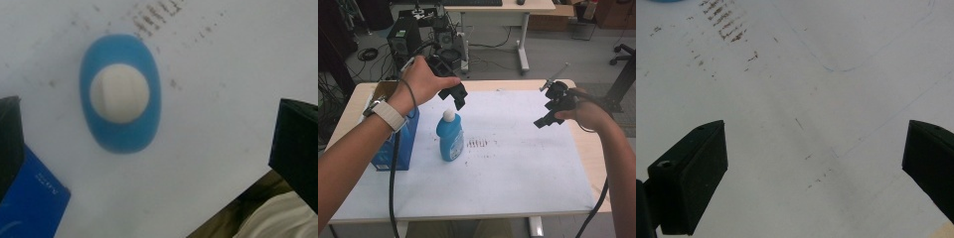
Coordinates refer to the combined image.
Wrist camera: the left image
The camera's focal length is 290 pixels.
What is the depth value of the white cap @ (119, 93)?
roughly 155 millimetres
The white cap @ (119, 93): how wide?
roughly 32 millimetres
